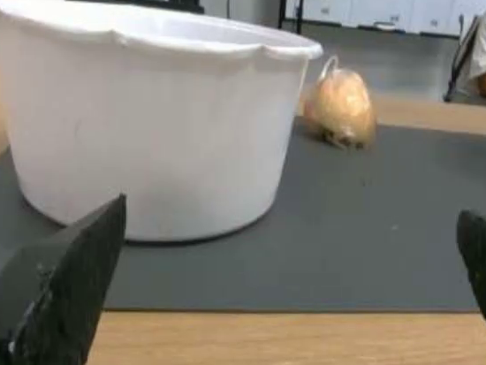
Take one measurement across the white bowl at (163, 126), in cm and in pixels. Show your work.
Real size ≈ 17.9 cm
Edge pixels: (5, 104), (287, 144)
Size in pixels = √((287 - 5)² + (144 - 104)²) = 285 px
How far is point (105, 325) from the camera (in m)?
0.222
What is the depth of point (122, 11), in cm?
39.7
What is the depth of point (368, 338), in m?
0.240
